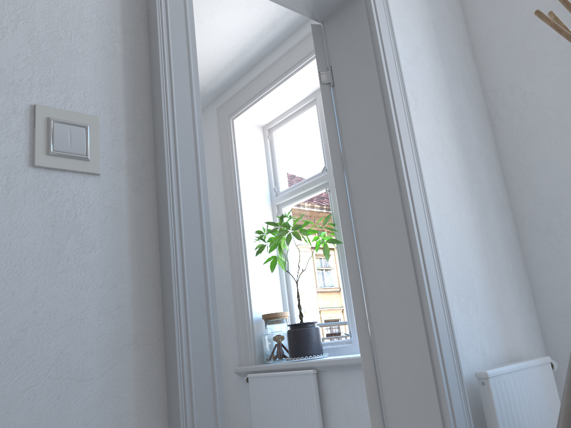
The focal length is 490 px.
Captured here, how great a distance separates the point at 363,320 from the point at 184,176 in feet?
2.94

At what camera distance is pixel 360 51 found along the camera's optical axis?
1.80 meters

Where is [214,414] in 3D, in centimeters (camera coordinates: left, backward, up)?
(14, -97, -38)

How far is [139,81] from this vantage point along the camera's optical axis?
1.12 metres

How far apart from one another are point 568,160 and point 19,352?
2.02 meters

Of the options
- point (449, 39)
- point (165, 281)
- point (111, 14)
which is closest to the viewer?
point (165, 281)

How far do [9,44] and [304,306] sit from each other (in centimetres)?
296

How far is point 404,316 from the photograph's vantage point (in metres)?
1.56

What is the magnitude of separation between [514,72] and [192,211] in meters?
1.78

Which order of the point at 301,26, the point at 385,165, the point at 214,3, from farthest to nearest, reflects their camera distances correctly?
the point at 301,26, the point at 214,3, the point at 385,165

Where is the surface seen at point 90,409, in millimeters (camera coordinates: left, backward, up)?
(345, -872, -338)

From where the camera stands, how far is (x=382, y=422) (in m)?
1.60

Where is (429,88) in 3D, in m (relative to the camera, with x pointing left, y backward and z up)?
(-0.58, -1.98, 0.52)

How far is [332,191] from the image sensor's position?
3459 millimetres

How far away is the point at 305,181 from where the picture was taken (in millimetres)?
3731

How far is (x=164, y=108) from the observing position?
109 cm

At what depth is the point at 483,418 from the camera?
1607 millimetres

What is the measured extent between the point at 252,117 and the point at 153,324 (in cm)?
314

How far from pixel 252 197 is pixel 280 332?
1085mm

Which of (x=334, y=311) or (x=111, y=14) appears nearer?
(x=111, y=14)

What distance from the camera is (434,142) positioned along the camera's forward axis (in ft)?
6.21

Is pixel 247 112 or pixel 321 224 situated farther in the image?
pixel 247 112

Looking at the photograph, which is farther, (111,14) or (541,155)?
(541,155)
